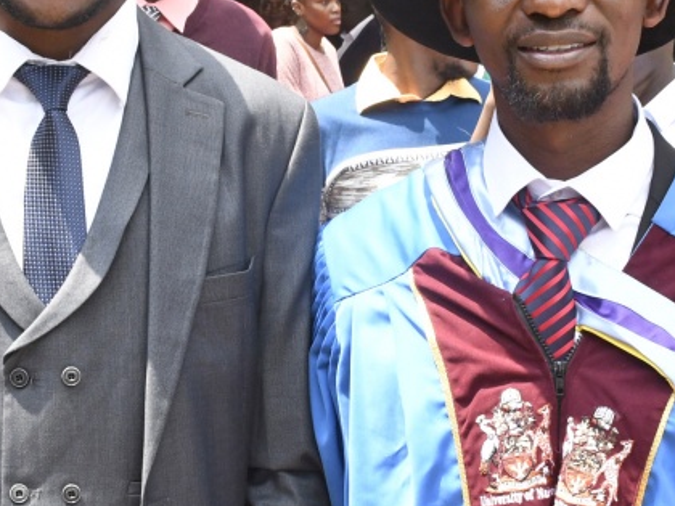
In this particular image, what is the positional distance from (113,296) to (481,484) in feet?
1.98

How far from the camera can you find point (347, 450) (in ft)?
7.63

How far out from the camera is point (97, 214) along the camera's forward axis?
2.26 metres

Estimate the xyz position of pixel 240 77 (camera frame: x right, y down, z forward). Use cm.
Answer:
(-16, -28, 248)

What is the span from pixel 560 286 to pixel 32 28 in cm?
89

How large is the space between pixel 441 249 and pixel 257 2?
9320 mm

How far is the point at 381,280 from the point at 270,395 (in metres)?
0.26

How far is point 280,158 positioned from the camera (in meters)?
2.43

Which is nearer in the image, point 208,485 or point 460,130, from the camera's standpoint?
point 208,485

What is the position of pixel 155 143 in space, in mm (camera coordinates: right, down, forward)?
(-274, -164, 2329)

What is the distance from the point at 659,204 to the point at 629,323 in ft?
0.76

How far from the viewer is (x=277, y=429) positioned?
7.74 feet

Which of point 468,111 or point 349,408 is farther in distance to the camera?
point 468,111

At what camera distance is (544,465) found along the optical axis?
2267mm

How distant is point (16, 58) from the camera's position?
2.34 metres

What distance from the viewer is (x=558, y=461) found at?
7.47 ft

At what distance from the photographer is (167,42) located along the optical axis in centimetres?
247

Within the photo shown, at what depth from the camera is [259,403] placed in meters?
2.38

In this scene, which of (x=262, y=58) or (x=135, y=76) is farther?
(x=262, y=58)

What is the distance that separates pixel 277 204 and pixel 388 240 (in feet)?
0.67

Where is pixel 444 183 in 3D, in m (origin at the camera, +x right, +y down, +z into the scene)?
(0.17, -0.11, 2.53)
